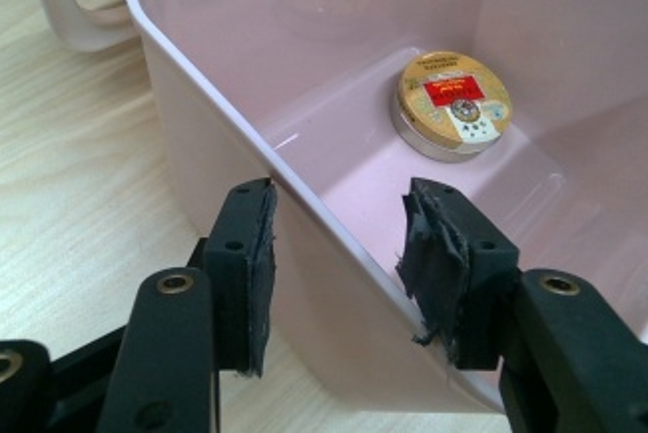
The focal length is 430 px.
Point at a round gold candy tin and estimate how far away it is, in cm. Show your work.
Pixel: (453, 108)
Endpoints: (400, 82), (501, 133)
Apparent size = √((501 − 400)² + (133 − 82)²) = 113 px
Physical size ≈ 6.6 cm
Distance = focal length × physical size ÷ apparent size = 430 × 6.6 ÷ 113 = 25.1 cm
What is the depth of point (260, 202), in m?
0.090
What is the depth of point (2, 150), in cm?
22.0
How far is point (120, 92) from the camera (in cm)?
24.8
